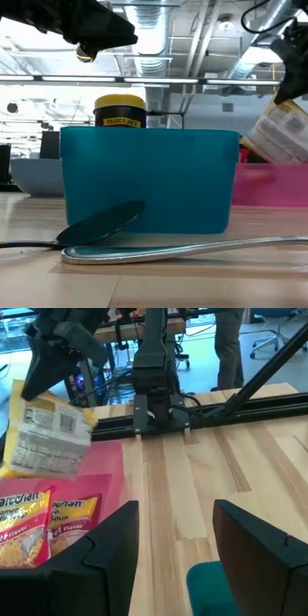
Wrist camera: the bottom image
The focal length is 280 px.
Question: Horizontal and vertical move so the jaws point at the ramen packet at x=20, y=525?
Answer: 6.9 in to the left, 5.0 in down

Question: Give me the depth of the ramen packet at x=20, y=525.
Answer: about 13.1 in

